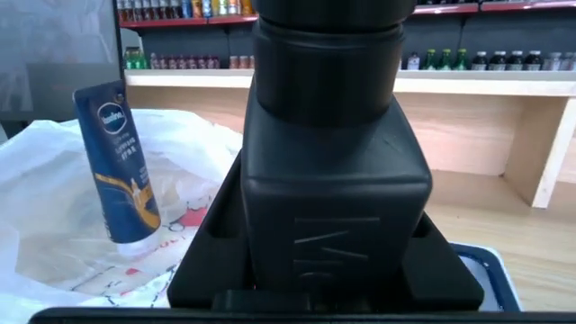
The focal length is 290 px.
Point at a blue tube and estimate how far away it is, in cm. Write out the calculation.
Pixel: (121, 166)
Opposite edges: (96, 85), (138, 240)
Apparent span = √((138 − 96)² + (240 − 85)²) = 161 px
True span ≈ 17.1 cm
Distance from the camera = focal length × true span / apparent span = 290 × 17.1 / 161 = 30.8 cm
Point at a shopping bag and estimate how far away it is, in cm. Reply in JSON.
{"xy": [54, 162], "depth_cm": 35.3}
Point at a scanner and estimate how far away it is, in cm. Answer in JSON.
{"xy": [490, 265], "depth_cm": 23.1}
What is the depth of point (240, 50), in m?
1.977
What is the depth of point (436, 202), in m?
0.448
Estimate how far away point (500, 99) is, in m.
0.474
